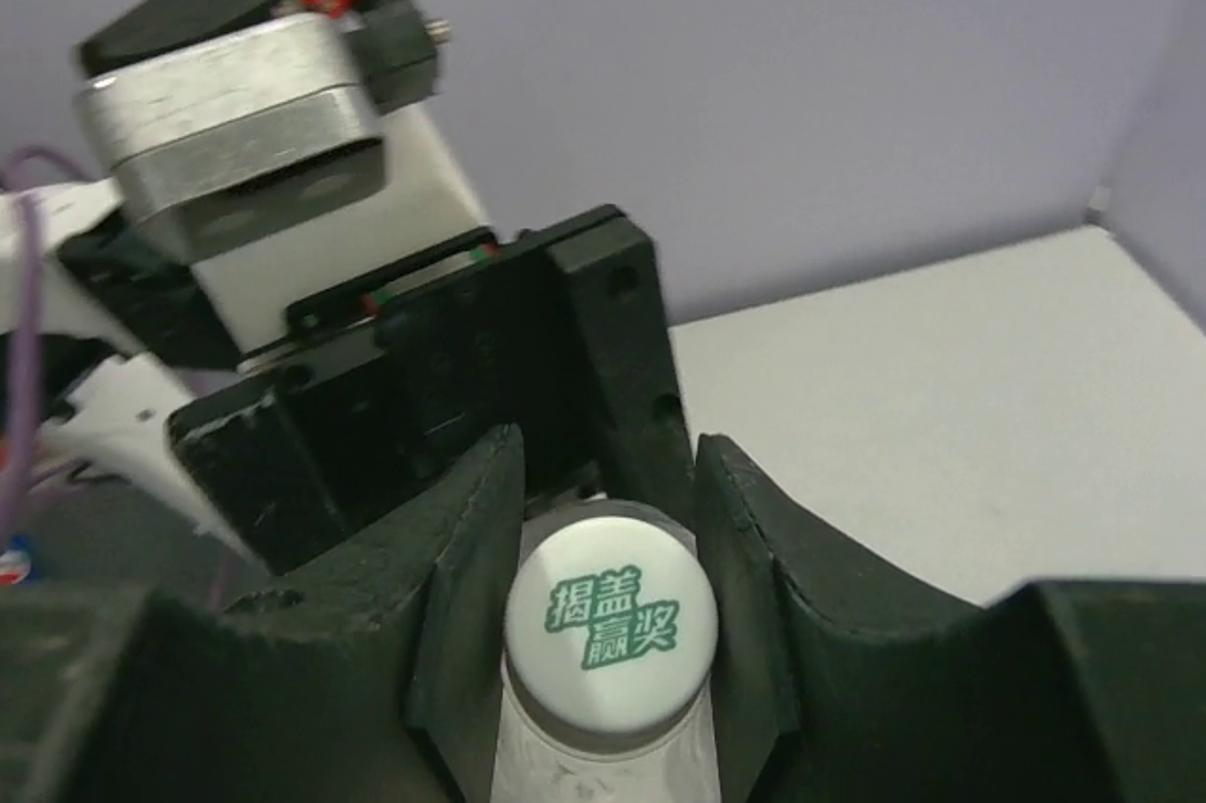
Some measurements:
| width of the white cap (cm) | 2.9 |
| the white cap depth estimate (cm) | 11.2 |
